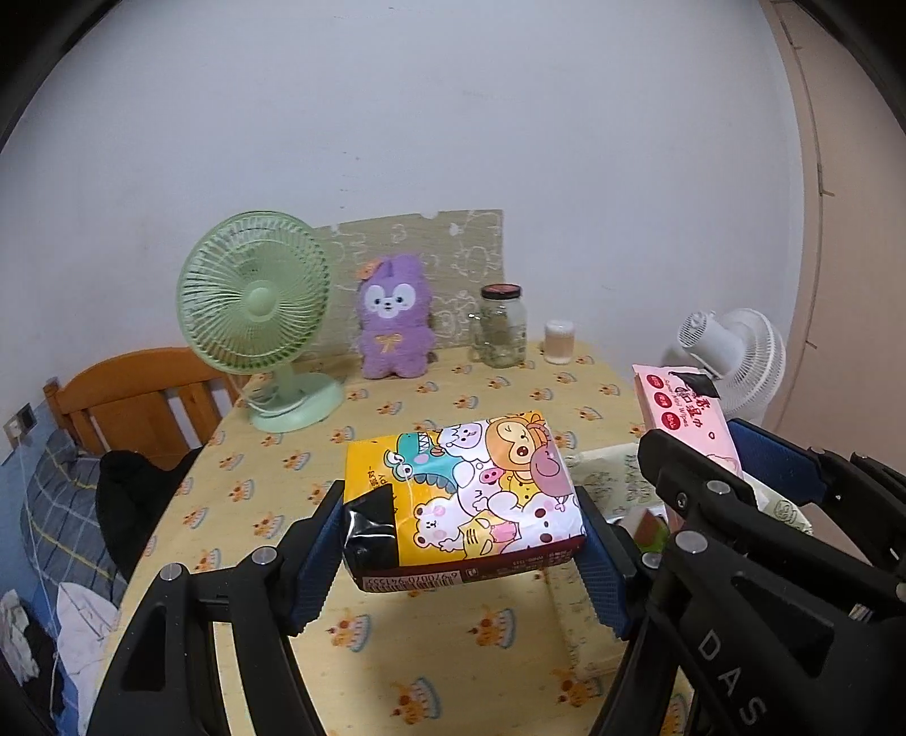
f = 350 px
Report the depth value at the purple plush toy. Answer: 591 mm
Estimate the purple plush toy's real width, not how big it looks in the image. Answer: 122 mm
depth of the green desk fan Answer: 356 mm
